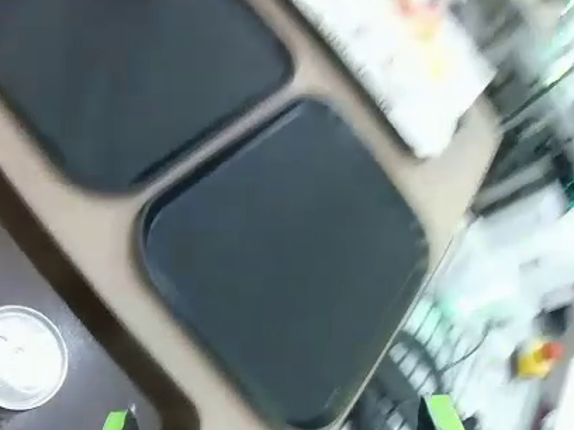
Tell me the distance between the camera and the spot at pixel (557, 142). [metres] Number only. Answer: 2.321
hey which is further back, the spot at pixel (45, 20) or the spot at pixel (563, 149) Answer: spot at pixel (563, 149)
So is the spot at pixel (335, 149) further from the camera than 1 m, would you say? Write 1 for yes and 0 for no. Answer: 0
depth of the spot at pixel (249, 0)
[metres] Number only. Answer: 0.617
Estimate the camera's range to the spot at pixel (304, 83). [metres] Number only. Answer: 0.615
